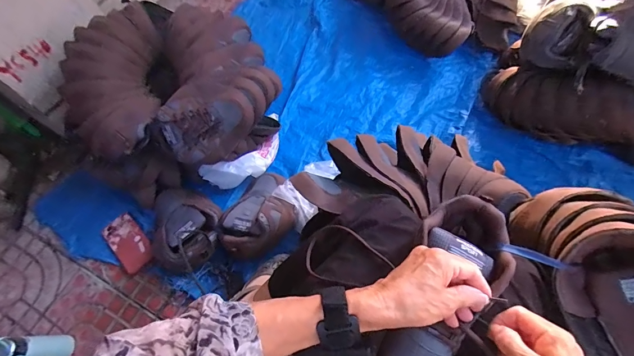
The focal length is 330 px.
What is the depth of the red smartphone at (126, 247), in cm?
83.9
